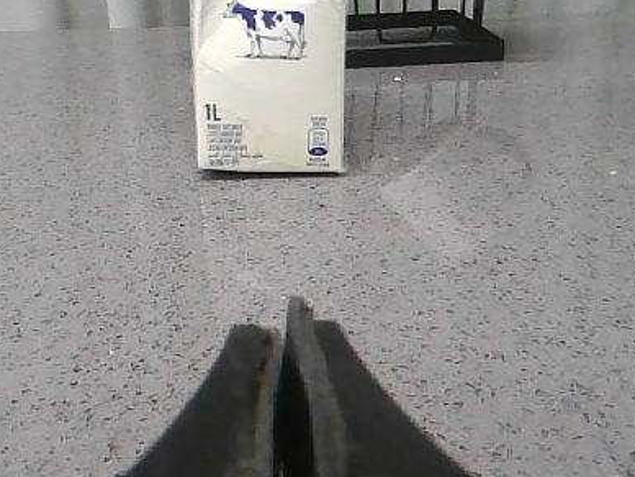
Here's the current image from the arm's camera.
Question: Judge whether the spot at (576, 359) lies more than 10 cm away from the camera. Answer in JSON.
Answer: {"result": true}

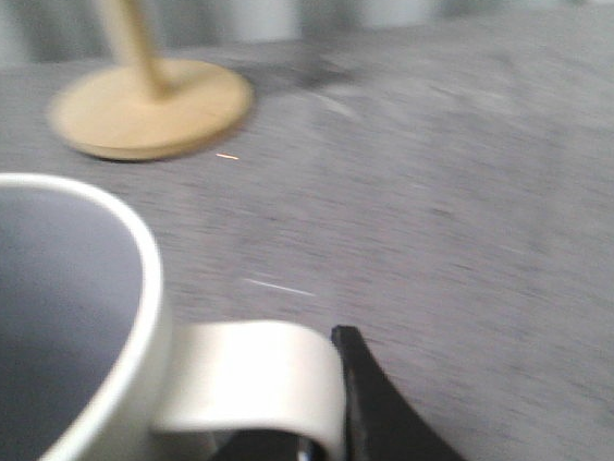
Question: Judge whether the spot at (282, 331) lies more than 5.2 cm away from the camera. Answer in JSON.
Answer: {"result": true}

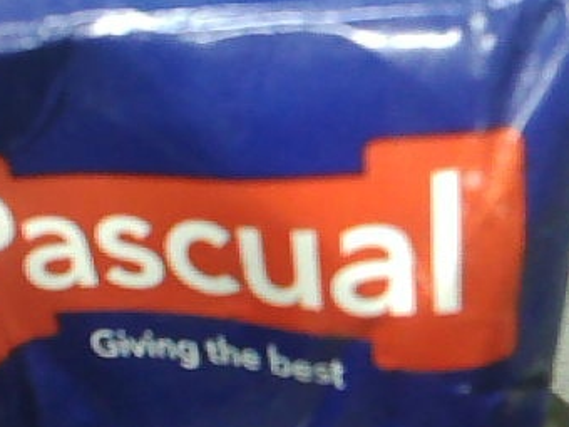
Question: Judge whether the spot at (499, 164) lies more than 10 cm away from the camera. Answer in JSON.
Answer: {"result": false}

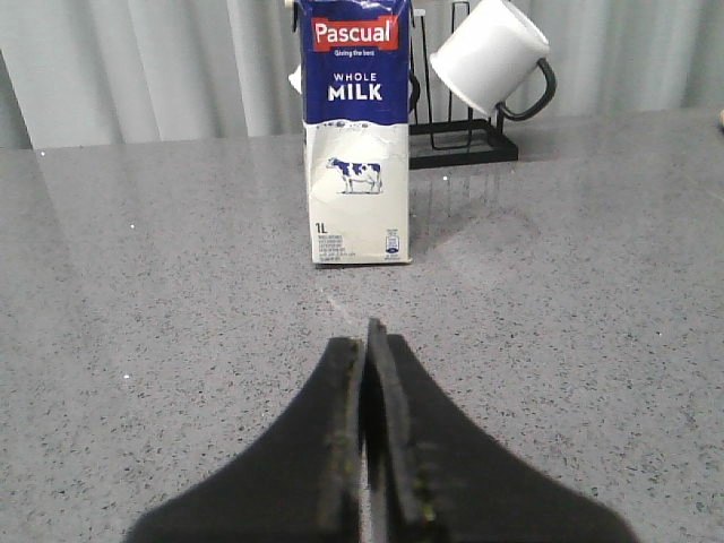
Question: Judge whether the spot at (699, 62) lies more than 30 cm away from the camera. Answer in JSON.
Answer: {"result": true}

